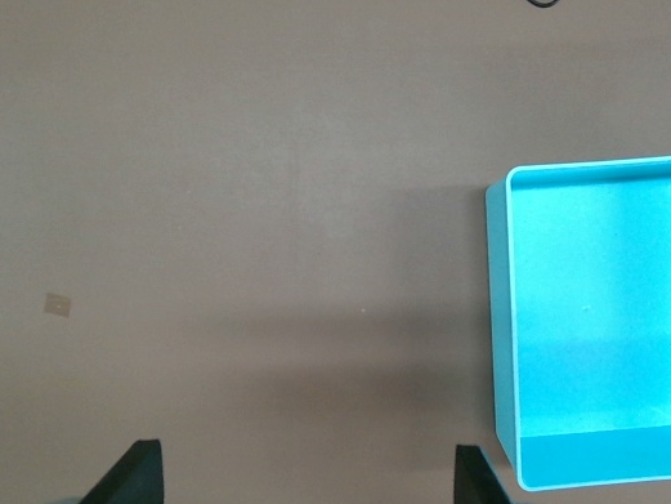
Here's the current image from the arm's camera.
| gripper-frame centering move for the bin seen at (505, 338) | Right 18 centimetres, down 5 centimetres. |
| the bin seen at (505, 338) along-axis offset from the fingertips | 35 centimetres. |
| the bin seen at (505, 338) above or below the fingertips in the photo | Above. |
